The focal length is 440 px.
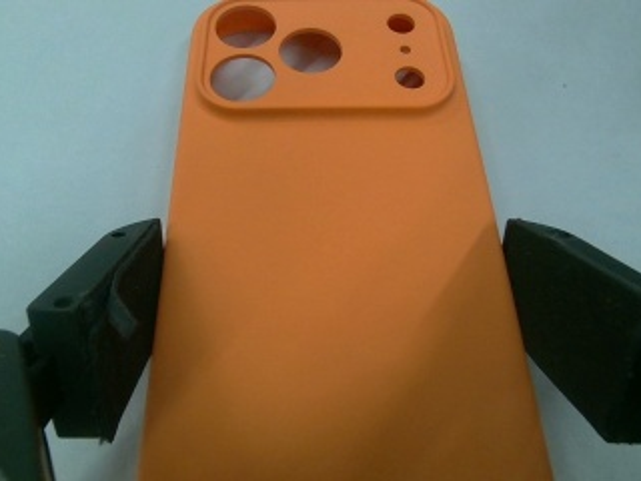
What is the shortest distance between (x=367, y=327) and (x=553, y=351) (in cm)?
3.2

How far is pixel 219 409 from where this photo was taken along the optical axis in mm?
72

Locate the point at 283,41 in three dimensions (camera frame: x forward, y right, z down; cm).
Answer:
(10.7, -0.9, -4.9)

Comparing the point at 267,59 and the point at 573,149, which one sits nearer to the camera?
the point at 267,59

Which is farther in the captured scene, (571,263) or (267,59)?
(267,59)

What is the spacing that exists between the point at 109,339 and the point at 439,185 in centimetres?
6.9

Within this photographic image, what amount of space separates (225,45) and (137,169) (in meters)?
0.040

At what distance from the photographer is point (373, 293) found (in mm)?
82

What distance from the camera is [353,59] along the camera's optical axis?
0.105m

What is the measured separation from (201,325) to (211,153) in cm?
3.8

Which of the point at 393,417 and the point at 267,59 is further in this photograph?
the point at 267,59

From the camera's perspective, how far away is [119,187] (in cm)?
11.2

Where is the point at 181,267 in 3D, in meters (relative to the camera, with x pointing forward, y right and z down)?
(0.082, -0.027, 0.005)

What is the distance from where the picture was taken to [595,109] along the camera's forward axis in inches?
5.12

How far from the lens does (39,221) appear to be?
0.351ft

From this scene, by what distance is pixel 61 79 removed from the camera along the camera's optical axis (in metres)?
0.127

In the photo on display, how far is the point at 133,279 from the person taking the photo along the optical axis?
2.80 inches
